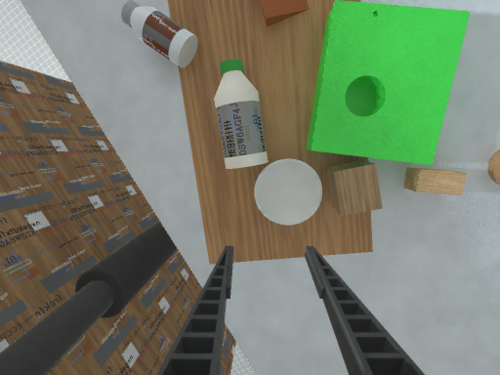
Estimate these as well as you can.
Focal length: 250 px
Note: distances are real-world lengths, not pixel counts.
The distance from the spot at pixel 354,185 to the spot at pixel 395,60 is 15 cm.
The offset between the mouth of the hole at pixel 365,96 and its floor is 3 cm.
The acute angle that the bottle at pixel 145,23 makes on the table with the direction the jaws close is 33 degrees.
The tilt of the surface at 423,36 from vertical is 90 degrees.
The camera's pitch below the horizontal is 79 degrees.
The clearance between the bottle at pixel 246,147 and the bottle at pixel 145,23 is 5 cm.
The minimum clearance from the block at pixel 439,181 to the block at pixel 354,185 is 5 cm.
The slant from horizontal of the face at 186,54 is 90 degrees.
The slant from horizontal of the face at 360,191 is 0 degrees.
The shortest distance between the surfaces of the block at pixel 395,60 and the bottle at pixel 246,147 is 6 cm.
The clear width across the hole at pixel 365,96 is 5 cm.
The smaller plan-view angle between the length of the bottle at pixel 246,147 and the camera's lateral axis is 81 degrees.
